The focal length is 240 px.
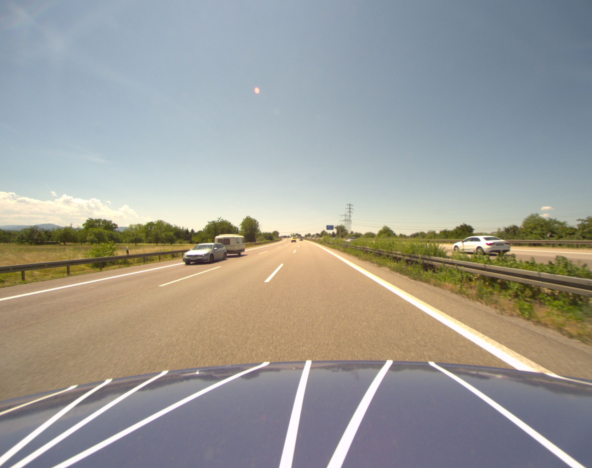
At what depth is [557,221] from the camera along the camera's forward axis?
82.7 ft

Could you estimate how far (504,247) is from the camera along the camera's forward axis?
47.7 ft

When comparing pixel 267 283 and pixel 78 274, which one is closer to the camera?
pixel 267 283

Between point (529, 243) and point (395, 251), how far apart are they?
8923 millimetres

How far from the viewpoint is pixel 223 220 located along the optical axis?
7172 cm

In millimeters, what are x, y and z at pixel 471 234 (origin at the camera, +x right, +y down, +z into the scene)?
(28422, 128, 37015)

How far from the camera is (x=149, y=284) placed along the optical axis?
10.1 m

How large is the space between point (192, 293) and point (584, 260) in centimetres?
2062

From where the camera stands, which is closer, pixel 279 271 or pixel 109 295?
pixel 109 295

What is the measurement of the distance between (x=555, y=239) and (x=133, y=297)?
35544 mm

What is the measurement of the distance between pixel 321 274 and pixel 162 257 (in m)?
20.5

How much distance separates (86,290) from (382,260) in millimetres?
13303

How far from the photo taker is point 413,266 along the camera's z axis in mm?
10522

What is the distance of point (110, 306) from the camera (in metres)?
6.73

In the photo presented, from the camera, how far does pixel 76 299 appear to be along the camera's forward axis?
7.78 m

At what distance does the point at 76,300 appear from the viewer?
763 cm

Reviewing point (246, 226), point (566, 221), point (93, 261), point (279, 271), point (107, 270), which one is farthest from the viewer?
point (246, 226)

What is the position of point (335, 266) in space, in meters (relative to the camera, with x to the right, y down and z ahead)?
(2.27, 1.85, 13.37)

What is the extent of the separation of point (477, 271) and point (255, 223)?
72842 mm

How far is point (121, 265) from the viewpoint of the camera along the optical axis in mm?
19399

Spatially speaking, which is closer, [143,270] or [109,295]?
[109,295]

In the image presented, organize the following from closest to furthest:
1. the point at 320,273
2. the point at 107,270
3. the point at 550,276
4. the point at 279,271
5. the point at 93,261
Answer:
the point at 550,276, the point at 320,273, the point at 279,271, the point at 93,261, the point at 107,270

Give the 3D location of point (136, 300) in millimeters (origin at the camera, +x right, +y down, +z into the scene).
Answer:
(-4715, 1975, 7343)
